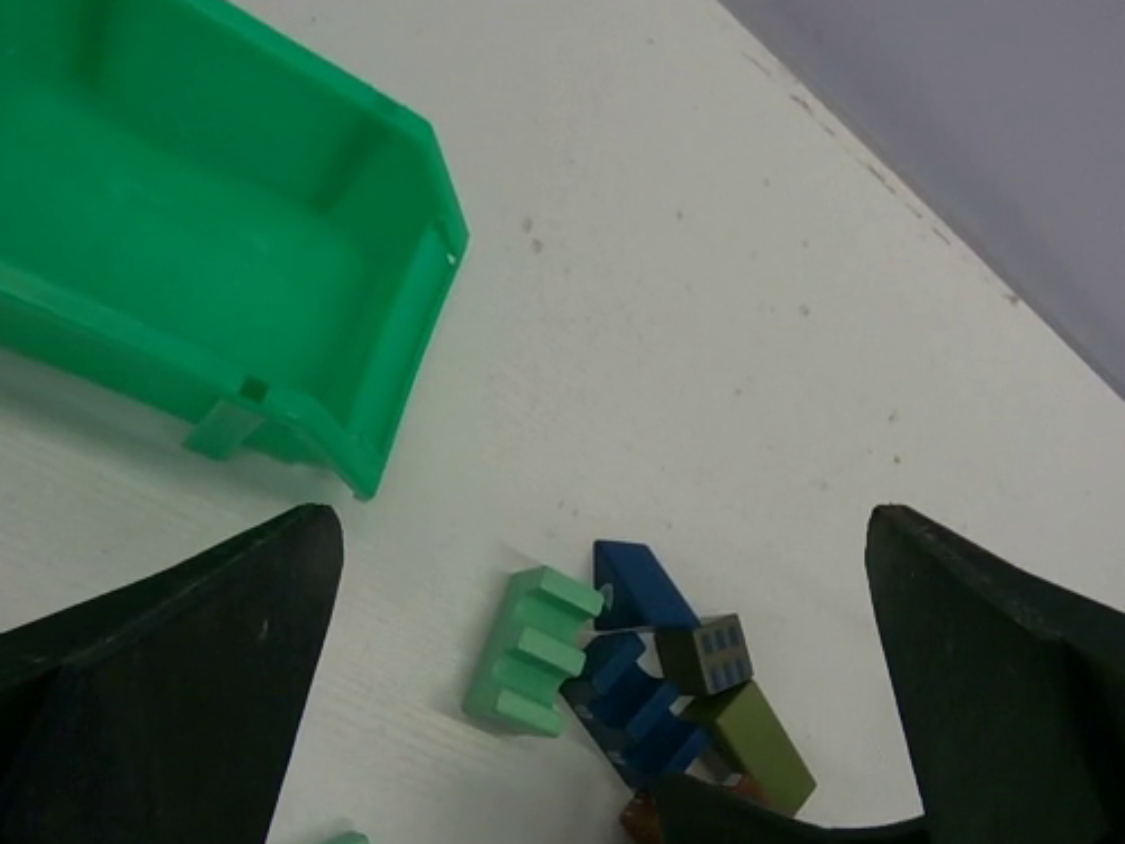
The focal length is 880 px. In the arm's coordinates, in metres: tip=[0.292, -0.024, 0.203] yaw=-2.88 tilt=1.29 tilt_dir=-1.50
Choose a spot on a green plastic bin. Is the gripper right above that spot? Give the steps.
Green plastic bin: at (167, 207)
Going straight down, the gripper lands at: (283, 677)
Offset right in the image ≈ -0.070 m
Offset up in the image ≈ 0.165 m
Image right, in the arm's axes = (cos(yaw), sin(yaw)) = (cos(-2.88), sin(-2.88)) = (-0.966, -0.259)
Image up, in the arm's axes = (-sin(yaw), cos(yaw)) = (0.259, -0.966)
Move = offset right · image right + offset up · image up = -0.070 · (-0.966, -0.259) + 0.165 · (0.259, -0.966) = (0.110, -0.141) m
New position = tip + move = (0.292, -0.024) + (0.110, -0.141) = (0.402, -0.165) m
Distance to move = √(0.110² + (-0.141)²) = 0.179 m
Lined up (within 0.02 m)? 0.179 ≥ 0.02, so no
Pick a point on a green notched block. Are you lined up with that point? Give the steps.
Green notched block: at (531, 656)
Going straight down, the gripper lands at: (283, 677)
Offset right in the image ≈ 0.085 m
Offset up in the image ≈ 0.011 m
Image right, in the arm's axes = (cos(yaw), sin(yaw)) = (cos(-2.88), sin(-2.88)) = (-0.966, -0.259)
Image up, in the arm's axes = (-sin(yaw), cos(yaw)) = (0.259, -0.966)
Move = offset right · image right + offset up · image up = 0.085 · (-0.966, -0.259) + 0.011 · (0.259, -0.966) = (-0.079, -0.033) m
New position = tip + move = (0.292, -0.024) + (-0.079, -0.033) = (0.213, -0.057) m
Distance to move = √((-0.079)² + (-0.033)²) = 0.086 m
Lined up (within 0.02 m)? 0.086 ≥ 0.02, so no
